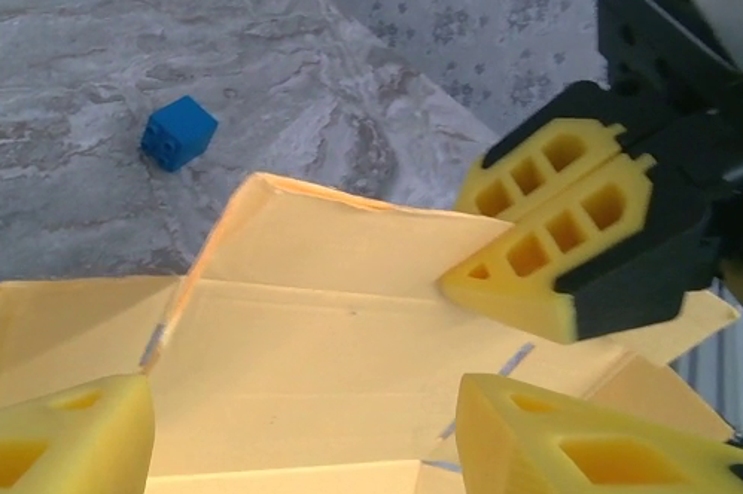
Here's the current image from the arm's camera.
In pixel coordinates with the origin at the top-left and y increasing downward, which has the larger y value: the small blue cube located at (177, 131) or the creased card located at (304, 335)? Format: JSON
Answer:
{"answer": "the creased card"}
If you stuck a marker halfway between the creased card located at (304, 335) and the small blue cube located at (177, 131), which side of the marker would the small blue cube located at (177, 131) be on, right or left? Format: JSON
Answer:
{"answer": "left"}
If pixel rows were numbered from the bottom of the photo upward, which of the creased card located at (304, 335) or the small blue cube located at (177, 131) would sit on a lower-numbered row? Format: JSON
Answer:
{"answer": "the creased card"}
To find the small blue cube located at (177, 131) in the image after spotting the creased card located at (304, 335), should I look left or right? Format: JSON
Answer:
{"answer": "left"}
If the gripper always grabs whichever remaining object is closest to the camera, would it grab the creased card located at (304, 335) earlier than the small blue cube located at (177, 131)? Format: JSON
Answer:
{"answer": "yes"}
